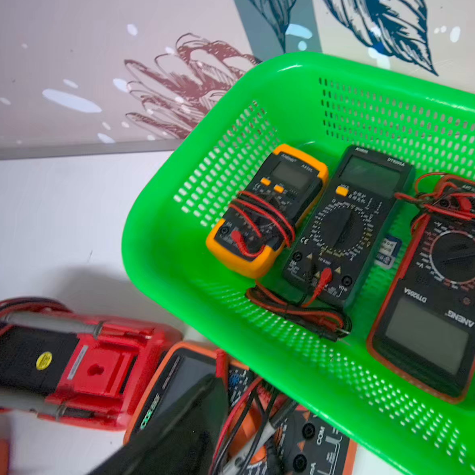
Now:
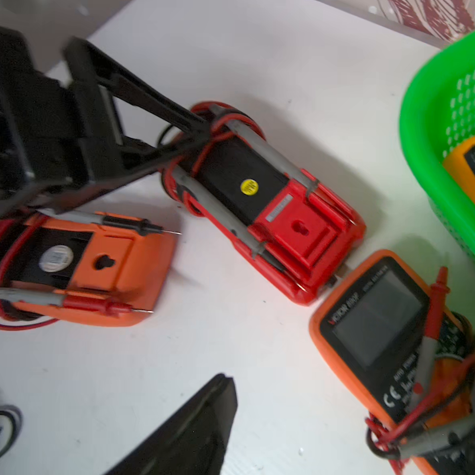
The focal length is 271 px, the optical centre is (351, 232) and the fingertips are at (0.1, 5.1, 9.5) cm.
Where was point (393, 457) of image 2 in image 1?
out of view
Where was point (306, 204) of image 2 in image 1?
[99, 347]
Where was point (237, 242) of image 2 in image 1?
[41, 416]
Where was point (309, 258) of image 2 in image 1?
[111, 389]
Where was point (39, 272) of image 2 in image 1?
out of view
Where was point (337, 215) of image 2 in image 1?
[129, 340]
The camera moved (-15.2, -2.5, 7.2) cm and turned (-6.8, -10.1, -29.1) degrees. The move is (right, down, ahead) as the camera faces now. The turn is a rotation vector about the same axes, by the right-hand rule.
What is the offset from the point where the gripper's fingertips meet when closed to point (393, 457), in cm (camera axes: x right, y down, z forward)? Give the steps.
Match in image 1: out of view, so can't triangulate
Estimated depth ~ 14.6 cm
Right of the camera ~ 2.3 cm
Down from the camera ~ 11.3 cm
From the fingertips = (right, down, depth) - fingertips = (2.3, 11.3, 14.6) - (0.1, 5.1, 9.5) = (2.2, 6.2, 5.1) cm
Between the fingers? no
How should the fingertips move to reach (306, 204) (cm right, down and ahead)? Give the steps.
Match in image 1: (99, 347)
Lens distortion: small
With the camera's turn undone = (99, 347) rotated by (6.8, 10.1, 29.1) degrees = (166, 195)
Parallax in x = 166 - 306 = -140 px
Pixels from centre = 166 - 351 = -185 px
Depth = (focal length * move right - pixels from centre * move ahead) / parallax = (271 * (-15.2) - (-185) * 7.2) / (-140) = (-4119.2 - (-1332)) / (-140) = -2787.2 / (-140) = 19.9 cm
Right of the camera ~ -3.3 cm
Down from the camera ~ -1.9 cm
From the fingertips = (right, down, depth) - fingertips = (-3.3, -1.9, 19.9) - (0.1, 5.1, 9.5) = (-3.4, -7.0, 10.4) cm
Between the fingers? no
